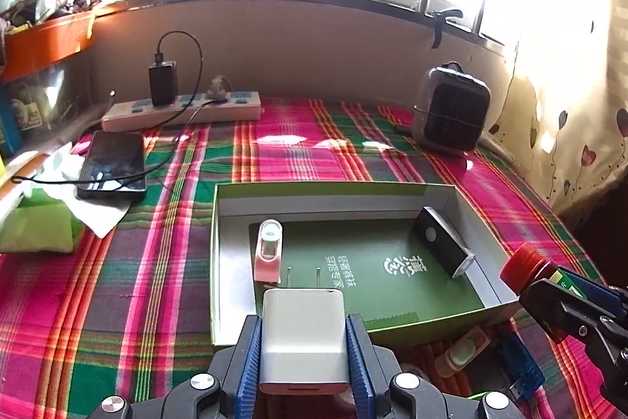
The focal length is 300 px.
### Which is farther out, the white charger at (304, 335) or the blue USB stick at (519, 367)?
the blue USB stick

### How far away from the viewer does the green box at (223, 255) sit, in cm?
23.2 centimeters

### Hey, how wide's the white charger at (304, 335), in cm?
3.1 centimeters

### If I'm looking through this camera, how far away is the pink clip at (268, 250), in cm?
21.6 centimeters

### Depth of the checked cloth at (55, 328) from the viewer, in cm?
16.4 centimeters

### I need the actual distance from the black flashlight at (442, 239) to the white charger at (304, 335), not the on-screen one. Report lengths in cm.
18.9 centimeters

